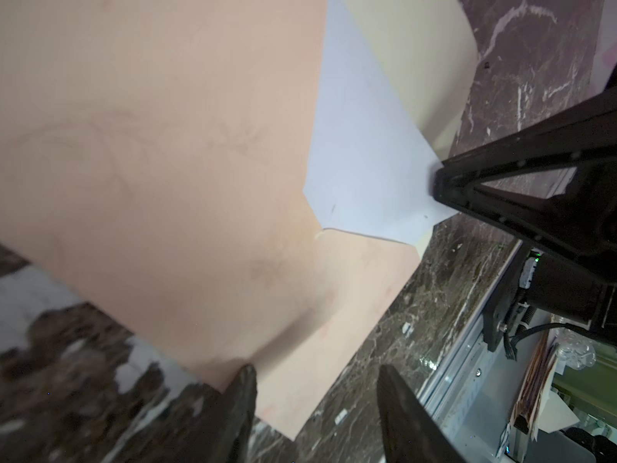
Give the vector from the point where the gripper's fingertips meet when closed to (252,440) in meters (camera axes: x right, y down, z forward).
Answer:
(-0.024, 0.029, 0.012)

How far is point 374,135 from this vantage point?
104mm

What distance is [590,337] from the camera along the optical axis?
0.822ft

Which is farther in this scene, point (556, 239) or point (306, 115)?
point (556, 239)

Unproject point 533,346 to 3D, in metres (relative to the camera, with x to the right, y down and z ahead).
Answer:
(0.437, 0.208, 0.490)

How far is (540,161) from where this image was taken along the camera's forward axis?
96 millimetres

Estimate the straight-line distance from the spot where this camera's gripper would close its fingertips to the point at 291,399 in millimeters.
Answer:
29

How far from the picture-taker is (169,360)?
0.258 feet

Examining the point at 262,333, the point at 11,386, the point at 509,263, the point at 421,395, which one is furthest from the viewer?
the point at 509,263

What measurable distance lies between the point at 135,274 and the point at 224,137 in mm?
41

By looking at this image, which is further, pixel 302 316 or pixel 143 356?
pixel 302 316

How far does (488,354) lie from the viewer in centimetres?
29.7

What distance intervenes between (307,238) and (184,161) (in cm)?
4.8

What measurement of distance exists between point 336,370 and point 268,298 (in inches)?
2.44

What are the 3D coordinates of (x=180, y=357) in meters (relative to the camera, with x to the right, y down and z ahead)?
(-0.039, 0.036, 0.080)

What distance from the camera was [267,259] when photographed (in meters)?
0.091

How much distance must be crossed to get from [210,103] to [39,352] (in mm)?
68

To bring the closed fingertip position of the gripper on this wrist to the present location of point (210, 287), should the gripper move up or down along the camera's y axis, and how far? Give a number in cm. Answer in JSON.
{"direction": "up", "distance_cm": 3.5}

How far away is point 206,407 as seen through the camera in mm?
90

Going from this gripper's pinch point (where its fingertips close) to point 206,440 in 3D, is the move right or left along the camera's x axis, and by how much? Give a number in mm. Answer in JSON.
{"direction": "left", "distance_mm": 26}

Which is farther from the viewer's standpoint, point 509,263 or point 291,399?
point 509,263

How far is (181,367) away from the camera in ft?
0.267

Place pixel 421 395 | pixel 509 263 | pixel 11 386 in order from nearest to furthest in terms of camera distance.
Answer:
pixel 11 386, pixel 421 395, pixel 509 263

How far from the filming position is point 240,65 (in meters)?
0.071

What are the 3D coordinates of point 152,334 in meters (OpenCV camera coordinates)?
(-0.044, 0.027, 0.074)

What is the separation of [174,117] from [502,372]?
19.22 inches

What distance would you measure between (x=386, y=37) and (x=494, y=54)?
122mm
